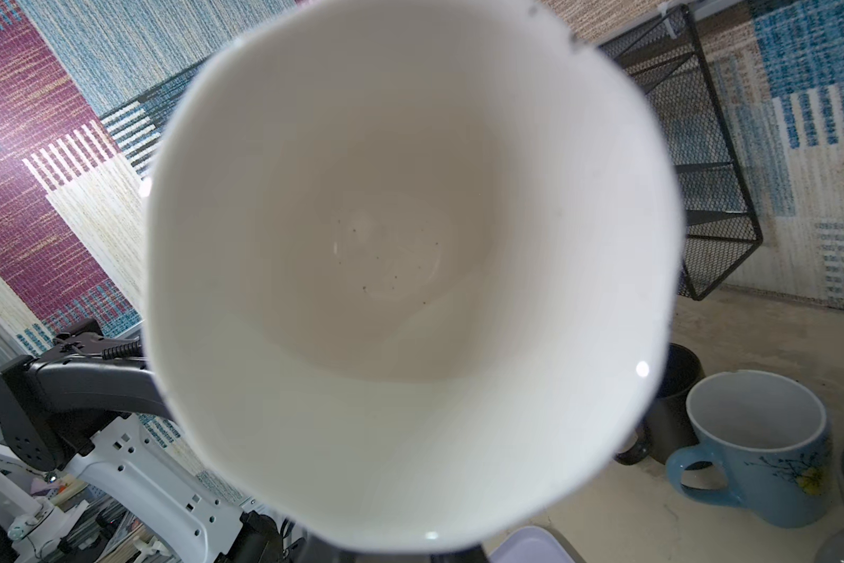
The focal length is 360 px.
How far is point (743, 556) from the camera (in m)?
0.304
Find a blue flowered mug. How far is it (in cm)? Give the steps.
Position in the image: (759, 420)
Edges: (740, 506), (780, 375)
Apparent size = √((780 − 740)² + (506 − 375)²) = 137 px
Actual size ≈ 11.3 cm
Distance from the camera = focal length × actual size ÷ apparent size = 360 × 11.3 ÷ 137 = 29.7 cm
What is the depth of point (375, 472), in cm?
7.0
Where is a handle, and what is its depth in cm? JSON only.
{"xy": [685, 457], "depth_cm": 30.4}
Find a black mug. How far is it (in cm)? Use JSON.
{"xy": [664, 431], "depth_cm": 36.5}
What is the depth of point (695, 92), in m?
0.450
